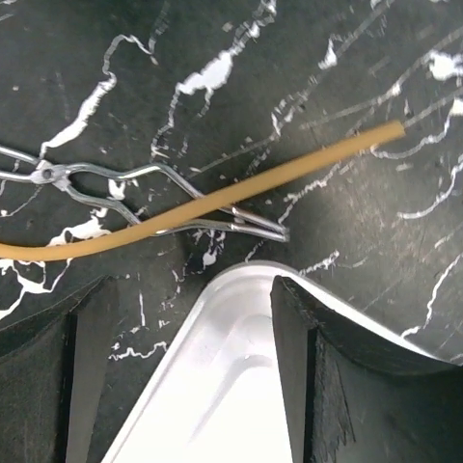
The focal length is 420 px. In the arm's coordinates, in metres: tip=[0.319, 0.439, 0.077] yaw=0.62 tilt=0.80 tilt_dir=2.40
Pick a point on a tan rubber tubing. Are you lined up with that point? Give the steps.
Tan rubber tubing: pixel (302, 166)
Spot straight below the gripper: (219, 261)
Offset right in the image ≈ 0.039 m
Offset up in the image ≈ 0.045 m
Image right, in the arm's axes = (cos(yaw), sin(yaw)) = (cos(0.62), sin(0.62)) = (0.814, 0.581)
Image up, in the arm's axes = (-sin(yaw), cos(yaw)) = (-0.581, 0.814)
Move = offset right × image right + offset up × image up = 0.039 × (0.814, 0.581) + 0.045 × (-0.581, 0.814) = (0.006, 0.059) m
Target = tip + move = (0.319, 0.439) + (0.006, 0.059) = (0.325, 0.498) m
Distance to move = √(0.006² + 0.059²) = 0.059 m
Lined up (within 0.02 m)? 0.059 ≥ 0.02, so no
